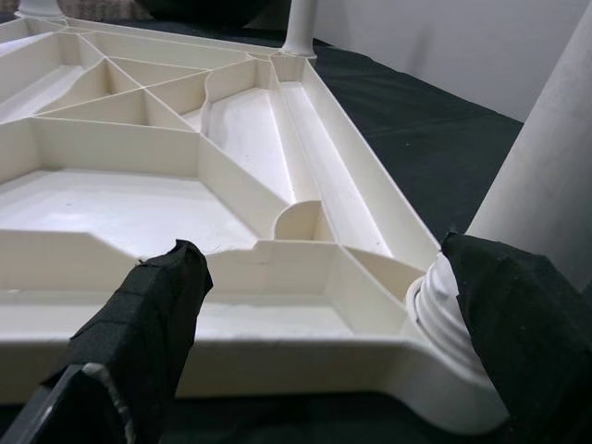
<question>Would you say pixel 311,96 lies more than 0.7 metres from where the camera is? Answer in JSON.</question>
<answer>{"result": false}</answer>
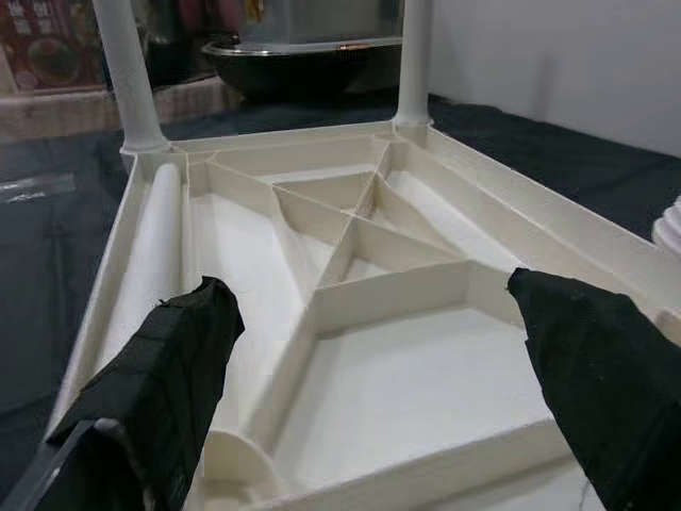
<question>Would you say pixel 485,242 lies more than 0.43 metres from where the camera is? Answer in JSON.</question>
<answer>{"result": false}</answer>
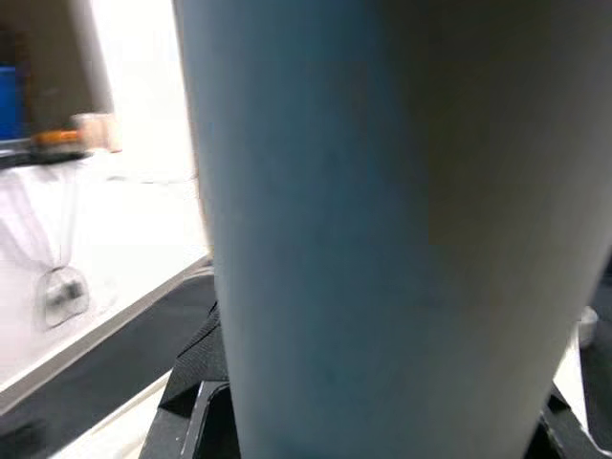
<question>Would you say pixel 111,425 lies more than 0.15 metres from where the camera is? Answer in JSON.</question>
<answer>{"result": true}</answer>
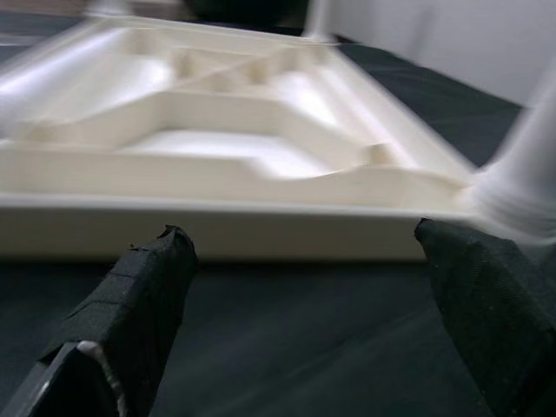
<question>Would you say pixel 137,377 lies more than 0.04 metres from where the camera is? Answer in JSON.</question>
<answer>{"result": true}</answer>
